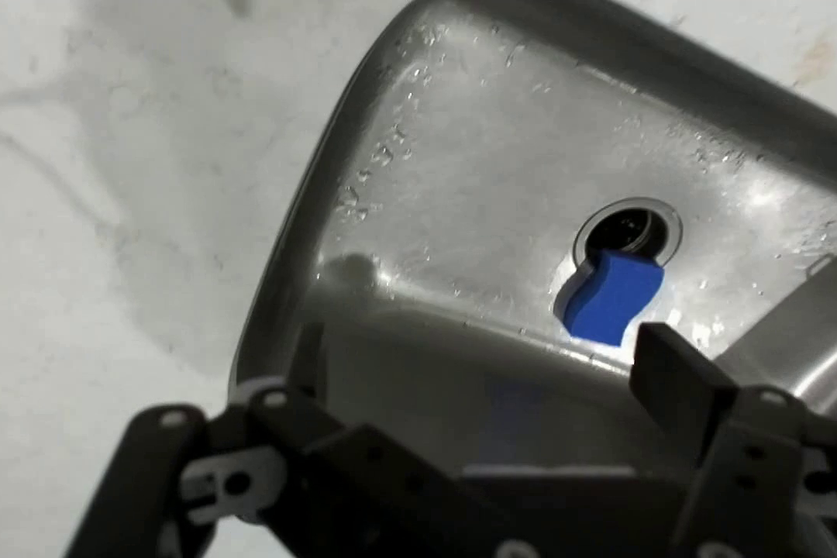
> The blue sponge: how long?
approximately 11.6 centimetres
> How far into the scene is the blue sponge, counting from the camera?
approximately 66.4 centimetres
